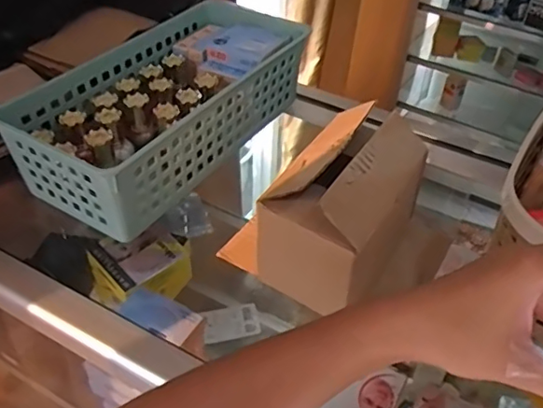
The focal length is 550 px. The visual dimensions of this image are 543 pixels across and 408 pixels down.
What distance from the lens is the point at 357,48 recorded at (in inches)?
59.49

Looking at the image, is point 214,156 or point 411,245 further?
point 214,156

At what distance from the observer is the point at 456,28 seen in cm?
180.0

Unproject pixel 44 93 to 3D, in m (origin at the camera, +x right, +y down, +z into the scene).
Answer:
(-0.194, -0.094, 0.480)

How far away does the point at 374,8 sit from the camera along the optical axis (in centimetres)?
149.5

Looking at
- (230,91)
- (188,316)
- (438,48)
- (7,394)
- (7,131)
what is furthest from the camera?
(438,48)

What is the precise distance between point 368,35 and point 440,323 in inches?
53.46

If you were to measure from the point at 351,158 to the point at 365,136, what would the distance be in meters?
0.03

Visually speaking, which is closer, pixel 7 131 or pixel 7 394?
pixel 7 131

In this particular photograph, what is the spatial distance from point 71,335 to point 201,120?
19.7 centimetres

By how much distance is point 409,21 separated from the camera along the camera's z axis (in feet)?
5.46

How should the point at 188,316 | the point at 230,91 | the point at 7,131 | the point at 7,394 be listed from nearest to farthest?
the point at 7,131 < the point at 230,91 < the point at 188,316 < the point at 7,394

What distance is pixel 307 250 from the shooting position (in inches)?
14.47

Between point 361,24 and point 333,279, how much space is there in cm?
125.5

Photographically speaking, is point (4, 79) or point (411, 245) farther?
point (4, 79)

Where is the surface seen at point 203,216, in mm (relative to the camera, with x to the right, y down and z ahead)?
(-99, 18, 813)

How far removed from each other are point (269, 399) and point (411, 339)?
0.281ft

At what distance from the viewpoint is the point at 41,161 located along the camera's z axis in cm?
45.1

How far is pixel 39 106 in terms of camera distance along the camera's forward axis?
1.579 feet

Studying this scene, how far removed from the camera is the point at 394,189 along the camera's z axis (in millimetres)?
382

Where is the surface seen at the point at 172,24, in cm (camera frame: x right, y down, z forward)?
(-10.3, -18.6, 57.6)

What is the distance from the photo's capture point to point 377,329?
0.29 meters

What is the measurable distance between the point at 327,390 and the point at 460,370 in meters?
0.07
